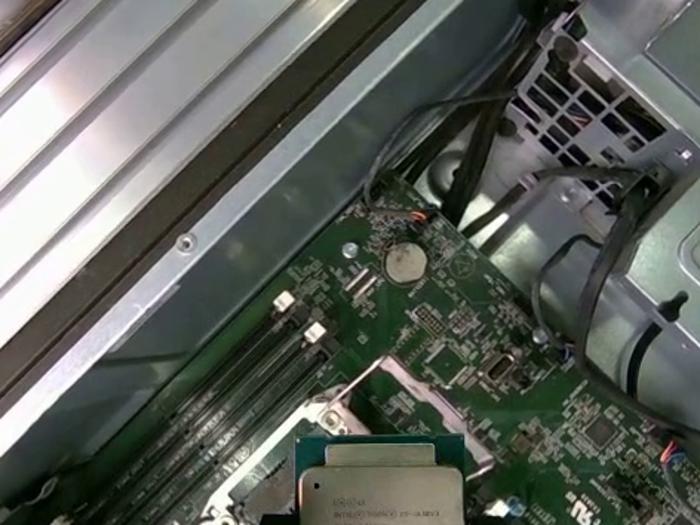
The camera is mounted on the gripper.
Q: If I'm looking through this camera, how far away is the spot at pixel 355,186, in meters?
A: Approximately 0.282 m.
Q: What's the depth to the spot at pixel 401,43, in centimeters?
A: Approximately 14.5 cm.
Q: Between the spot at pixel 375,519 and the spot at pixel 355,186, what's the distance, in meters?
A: Approximately 0.169 m.
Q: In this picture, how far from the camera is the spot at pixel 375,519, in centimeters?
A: Approximately 14.8 cm.
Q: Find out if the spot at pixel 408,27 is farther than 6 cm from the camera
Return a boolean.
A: True
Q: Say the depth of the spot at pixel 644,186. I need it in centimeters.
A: Approximately 22.9 cm.
